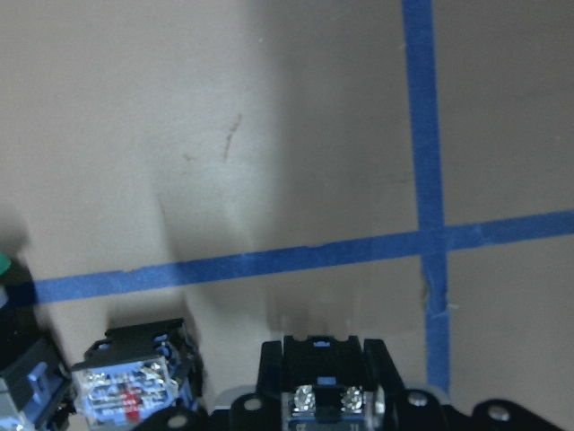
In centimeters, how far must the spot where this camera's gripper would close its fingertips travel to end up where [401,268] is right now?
4.9

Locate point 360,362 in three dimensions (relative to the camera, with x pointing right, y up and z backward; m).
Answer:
(0.024, -0.049, -0.142)

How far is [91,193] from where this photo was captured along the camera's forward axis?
6.12 inches

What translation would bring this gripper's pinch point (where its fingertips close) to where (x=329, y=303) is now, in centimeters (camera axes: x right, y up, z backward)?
(0.4, 2.2, -0.9)

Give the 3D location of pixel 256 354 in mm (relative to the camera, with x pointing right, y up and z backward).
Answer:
(-14, -58, -176)

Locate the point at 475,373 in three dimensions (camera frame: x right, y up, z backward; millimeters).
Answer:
(81, -68, -181)

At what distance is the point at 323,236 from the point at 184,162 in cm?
5.9

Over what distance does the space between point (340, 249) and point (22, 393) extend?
128 mm

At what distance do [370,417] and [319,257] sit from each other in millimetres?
59

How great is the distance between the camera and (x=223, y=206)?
6.22 inches

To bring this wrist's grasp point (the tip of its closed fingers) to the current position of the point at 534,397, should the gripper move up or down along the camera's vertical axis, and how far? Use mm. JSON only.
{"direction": "down", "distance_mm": 23}

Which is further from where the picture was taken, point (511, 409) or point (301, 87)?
point (301, 87)

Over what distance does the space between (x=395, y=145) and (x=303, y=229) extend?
0.05 meters

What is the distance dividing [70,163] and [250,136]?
0.07m

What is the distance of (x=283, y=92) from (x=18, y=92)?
93 mm

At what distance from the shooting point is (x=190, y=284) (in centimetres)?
16.6

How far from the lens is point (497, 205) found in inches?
6.30

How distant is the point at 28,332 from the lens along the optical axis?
168 millimetres

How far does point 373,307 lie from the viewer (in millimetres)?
171

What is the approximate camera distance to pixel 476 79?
0.483ft

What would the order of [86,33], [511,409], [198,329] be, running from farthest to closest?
[198,329]
[86,33]
[511,409]

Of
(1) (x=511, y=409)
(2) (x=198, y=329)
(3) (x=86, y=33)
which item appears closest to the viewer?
(1) (x=511, y=409)

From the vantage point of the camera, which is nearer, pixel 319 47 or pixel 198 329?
pixel 319 47

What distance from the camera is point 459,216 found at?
0.16 meters

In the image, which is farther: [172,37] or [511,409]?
[172,37]

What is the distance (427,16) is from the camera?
0.463ft

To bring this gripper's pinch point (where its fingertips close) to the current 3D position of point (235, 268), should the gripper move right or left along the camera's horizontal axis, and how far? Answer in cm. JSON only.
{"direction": "left", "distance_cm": 3.4}
